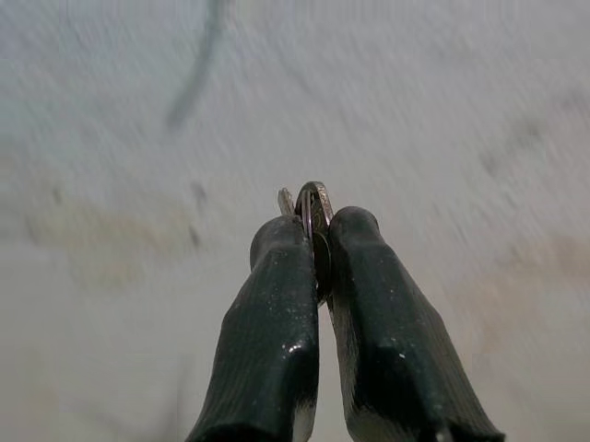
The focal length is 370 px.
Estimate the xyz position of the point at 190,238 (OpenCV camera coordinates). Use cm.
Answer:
(-4.8, 1.1, 17.2)

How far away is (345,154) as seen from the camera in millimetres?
150

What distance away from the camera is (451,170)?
15.4cm

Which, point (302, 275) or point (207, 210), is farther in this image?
point (207, 210)

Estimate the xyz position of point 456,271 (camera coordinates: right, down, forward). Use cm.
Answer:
(7.6, 2.6, 17.6)

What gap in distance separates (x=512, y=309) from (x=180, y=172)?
172 mm

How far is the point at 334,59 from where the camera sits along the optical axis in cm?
14.2

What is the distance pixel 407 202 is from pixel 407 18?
0.071m

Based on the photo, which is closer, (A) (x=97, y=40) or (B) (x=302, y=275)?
(B) (x=302, y=275)

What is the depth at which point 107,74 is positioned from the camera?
14.3 centimetres

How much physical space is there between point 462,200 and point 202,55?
12.1 centimetres

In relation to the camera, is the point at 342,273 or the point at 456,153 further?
the point at 456,153

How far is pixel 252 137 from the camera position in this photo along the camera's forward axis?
0.149m

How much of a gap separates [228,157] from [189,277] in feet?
0.216

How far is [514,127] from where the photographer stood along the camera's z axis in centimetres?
14.5

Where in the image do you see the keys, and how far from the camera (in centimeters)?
(310, 206), 11.9 centimeters

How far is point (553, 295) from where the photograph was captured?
0.596ft

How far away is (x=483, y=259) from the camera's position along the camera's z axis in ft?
0.568
